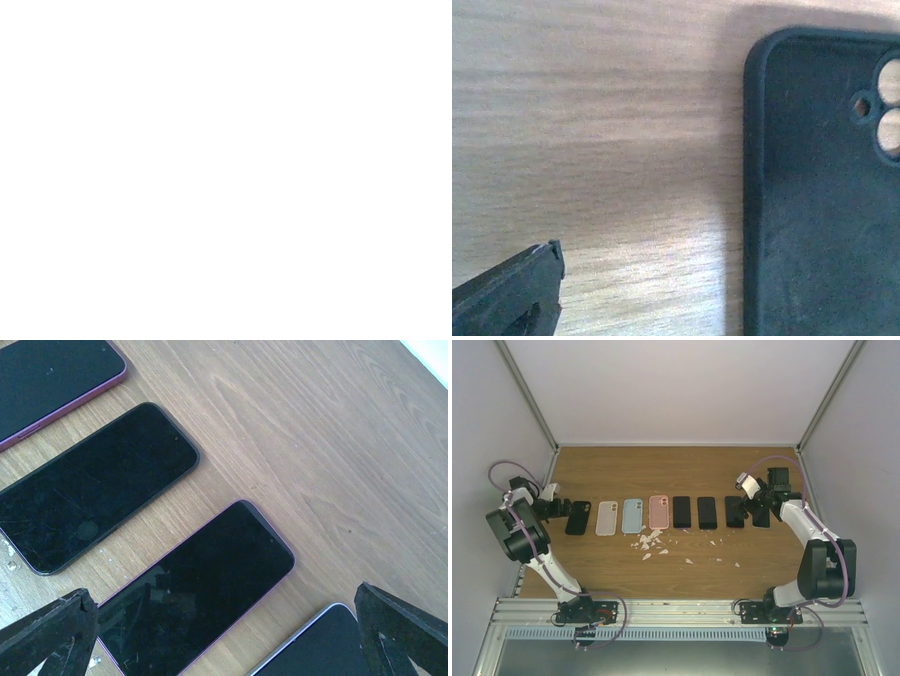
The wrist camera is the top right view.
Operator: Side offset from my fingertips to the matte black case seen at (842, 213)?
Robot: For the matte black case seen at (842, 213): 37 mm to the right.
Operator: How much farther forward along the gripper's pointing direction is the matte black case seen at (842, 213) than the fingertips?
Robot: 35 mm.
